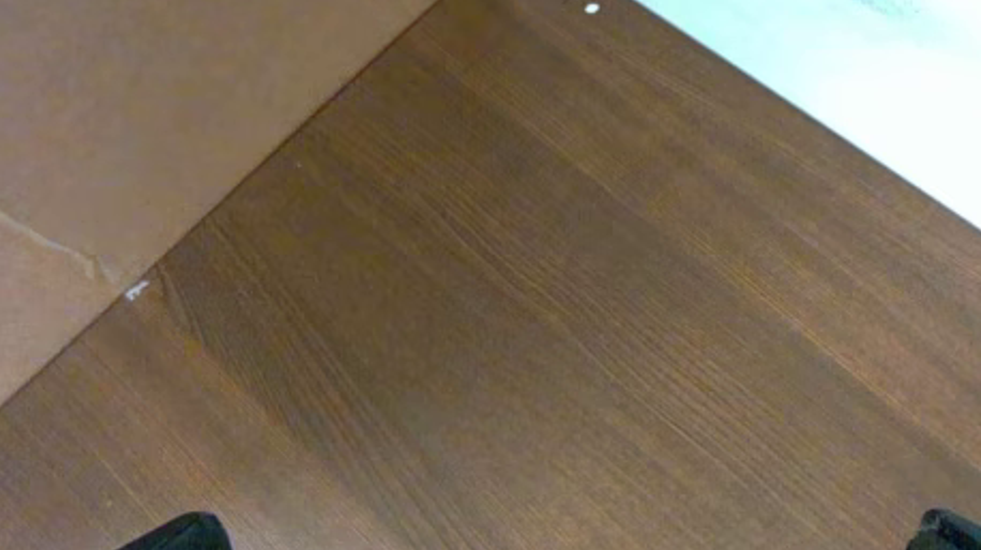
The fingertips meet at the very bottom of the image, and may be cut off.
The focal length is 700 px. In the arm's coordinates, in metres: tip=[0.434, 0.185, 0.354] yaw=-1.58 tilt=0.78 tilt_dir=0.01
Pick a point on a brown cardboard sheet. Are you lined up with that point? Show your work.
Brown cardboard sheet: at (123, 43)
Where the gripper would land, going straight down: (592, 537)
Offset right in the picture ~ -0.266 m
Offset up in the picture ~ 0.264 m
Picture right, in the arm's axes = (cos(yaw), sin(yaw)) = (cos(-1.58), sin(-1.58)) = (-0.009, -1.000)
Picture up, in the arm's axes = (-sin(yaw), cos(yaw)) = (1.000, -0.009)
Move = offset right * picture right + offset up * picture up = -0.266 * (-0.009, -1.000) + 0.264 * (1.000, -0.009) = (0.266, 0.264) m
New position = tip + move = (0.434, 0.185) + (0.266, 0.264) = (0.700, 0.449) m
Length of the move = sqrt(0.266**2 + 0.264**2) = 0.375 m
Lined up (within 0.02 m)? 0.375 >= 0.02, so no
